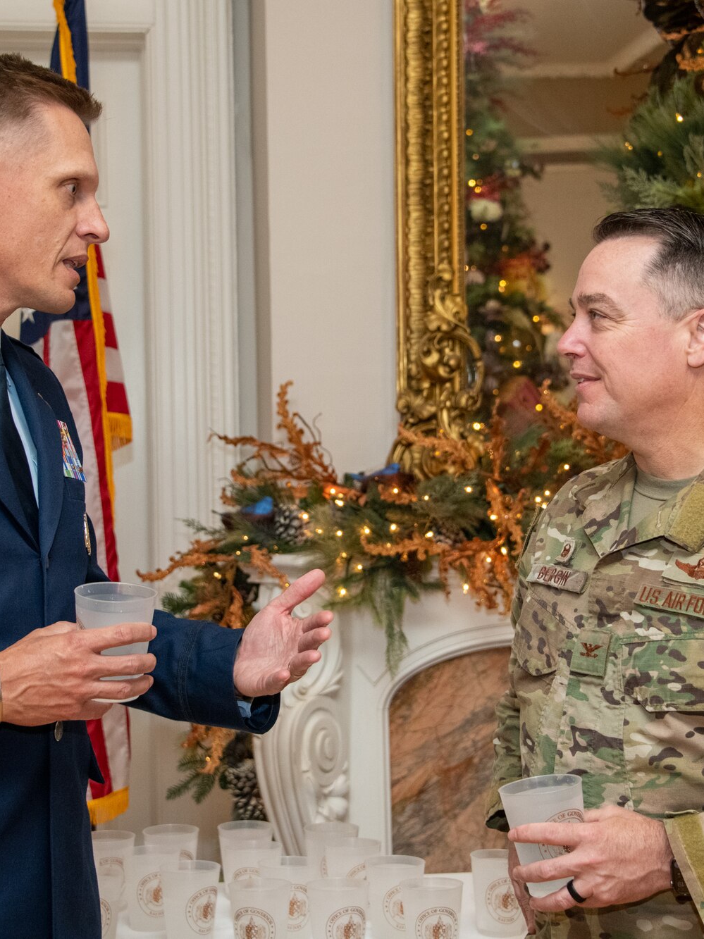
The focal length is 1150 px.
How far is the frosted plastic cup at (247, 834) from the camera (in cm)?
208.4
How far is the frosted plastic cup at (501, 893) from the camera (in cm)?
189.4
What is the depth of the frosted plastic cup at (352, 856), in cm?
199.6
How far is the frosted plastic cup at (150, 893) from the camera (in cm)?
195.1
